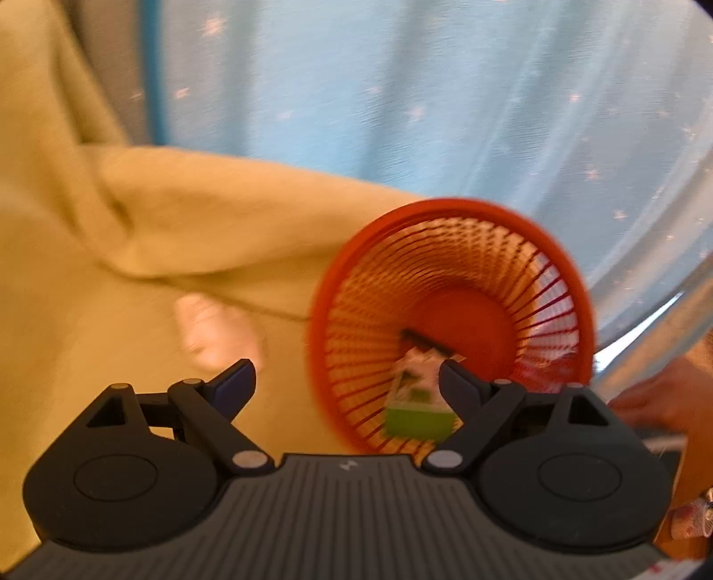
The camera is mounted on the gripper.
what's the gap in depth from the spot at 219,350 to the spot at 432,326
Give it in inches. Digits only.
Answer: 2
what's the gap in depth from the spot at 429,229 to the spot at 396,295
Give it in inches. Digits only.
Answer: 3
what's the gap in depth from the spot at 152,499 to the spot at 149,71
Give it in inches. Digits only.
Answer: 9
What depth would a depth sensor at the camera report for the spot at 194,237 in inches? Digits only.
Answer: 12
